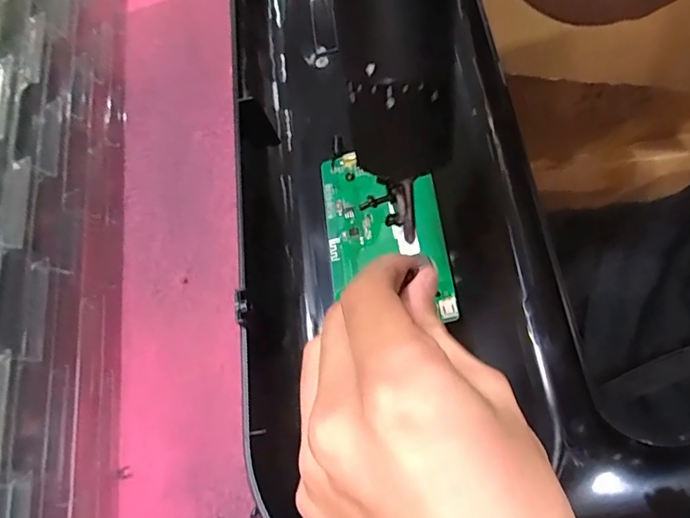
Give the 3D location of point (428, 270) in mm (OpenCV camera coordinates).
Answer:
(32, 5, 188)

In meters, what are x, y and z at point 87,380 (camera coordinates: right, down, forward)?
(-0.131, 0.064, 0.269)

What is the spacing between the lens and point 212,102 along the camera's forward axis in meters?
0.345

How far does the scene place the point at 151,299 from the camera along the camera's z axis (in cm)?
29.2

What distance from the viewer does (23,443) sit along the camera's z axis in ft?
0.810

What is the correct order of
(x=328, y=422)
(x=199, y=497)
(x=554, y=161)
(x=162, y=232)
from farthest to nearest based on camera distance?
(x=554, y=161), (x=162, y=232), (x=199, y=497), (x=328, y=422)

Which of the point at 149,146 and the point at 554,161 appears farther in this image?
the point at 554,161

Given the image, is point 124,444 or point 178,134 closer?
point 124,444

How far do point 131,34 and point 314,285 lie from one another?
0.832 feet

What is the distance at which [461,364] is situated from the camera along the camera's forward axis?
0.163 m

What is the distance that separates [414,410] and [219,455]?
156 mm

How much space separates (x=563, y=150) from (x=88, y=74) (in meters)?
0.724

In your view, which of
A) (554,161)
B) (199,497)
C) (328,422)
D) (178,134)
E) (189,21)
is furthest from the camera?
(554,161)

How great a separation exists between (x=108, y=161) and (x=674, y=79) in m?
0.554

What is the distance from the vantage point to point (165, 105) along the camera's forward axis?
358 mm

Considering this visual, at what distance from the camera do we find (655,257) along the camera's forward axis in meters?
0.378

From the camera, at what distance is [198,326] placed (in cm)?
27.8

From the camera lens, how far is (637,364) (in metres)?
0.363

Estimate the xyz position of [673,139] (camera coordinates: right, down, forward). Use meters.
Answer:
(0.566, -0.206, 0.823)

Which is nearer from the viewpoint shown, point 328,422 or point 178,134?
point 328,422

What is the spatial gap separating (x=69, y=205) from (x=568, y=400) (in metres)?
0.274

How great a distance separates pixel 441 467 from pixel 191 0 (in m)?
0.384

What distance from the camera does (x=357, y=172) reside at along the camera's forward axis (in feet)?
0.929
